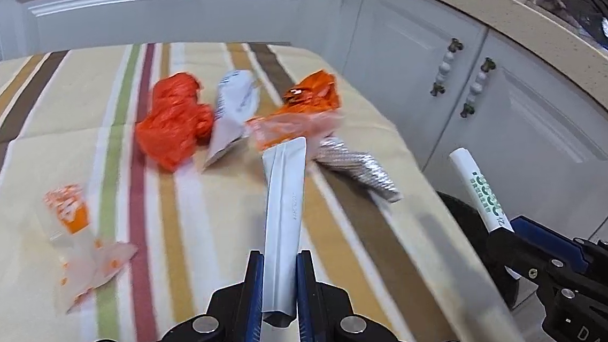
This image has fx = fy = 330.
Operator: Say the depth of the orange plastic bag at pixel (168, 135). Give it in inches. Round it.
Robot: It's 8 inches away.
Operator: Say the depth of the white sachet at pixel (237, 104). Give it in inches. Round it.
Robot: It's 10 inches away.
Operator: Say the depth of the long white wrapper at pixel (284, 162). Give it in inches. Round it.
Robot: It's 6 inches away.
